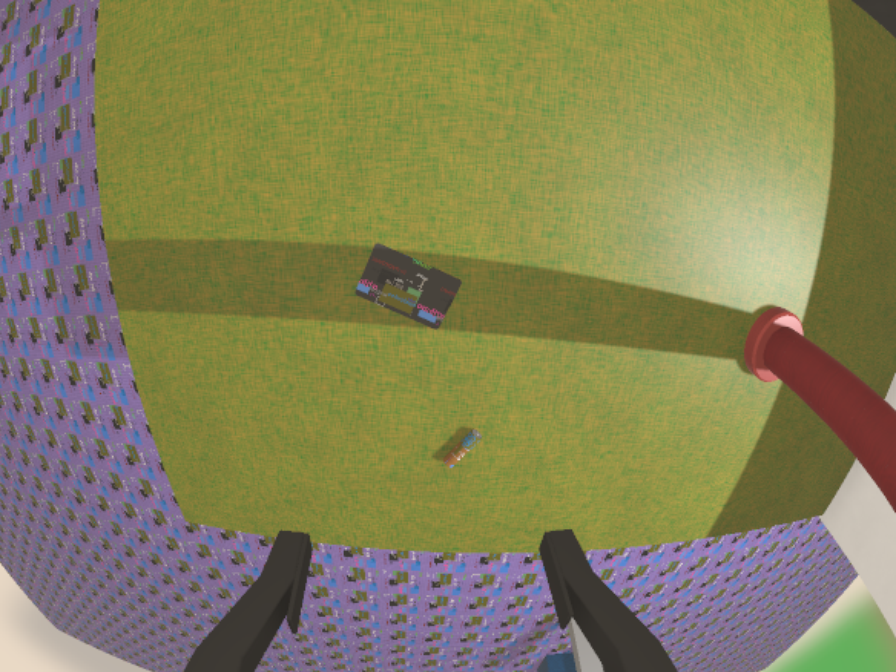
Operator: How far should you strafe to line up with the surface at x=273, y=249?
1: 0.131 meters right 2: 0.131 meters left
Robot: 2: 0.131 meters left
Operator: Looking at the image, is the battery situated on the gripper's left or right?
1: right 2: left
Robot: 1: right
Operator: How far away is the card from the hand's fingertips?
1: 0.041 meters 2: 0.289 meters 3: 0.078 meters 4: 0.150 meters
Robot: 2: 0.289 meters
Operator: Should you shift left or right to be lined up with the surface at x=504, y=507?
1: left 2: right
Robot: 2: right
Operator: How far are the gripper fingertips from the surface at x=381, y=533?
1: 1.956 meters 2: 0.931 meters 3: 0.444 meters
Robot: 3: 0.444 meters
